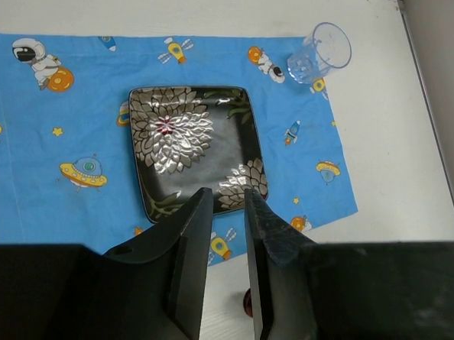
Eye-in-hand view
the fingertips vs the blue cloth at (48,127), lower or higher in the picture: Lower
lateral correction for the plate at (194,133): Left
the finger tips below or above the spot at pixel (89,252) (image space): Above
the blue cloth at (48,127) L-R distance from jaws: Left 23.6 cm
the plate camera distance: 44.9 cm
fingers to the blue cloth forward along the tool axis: 19.0 cm
